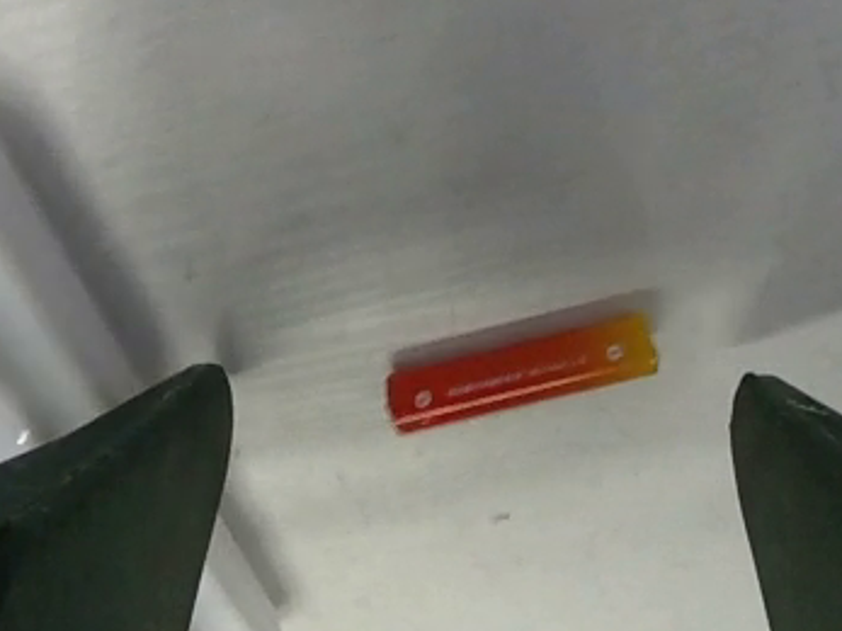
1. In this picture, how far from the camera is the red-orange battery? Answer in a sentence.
The estimated depth of the red-orange battery from the camera is 6 inches.
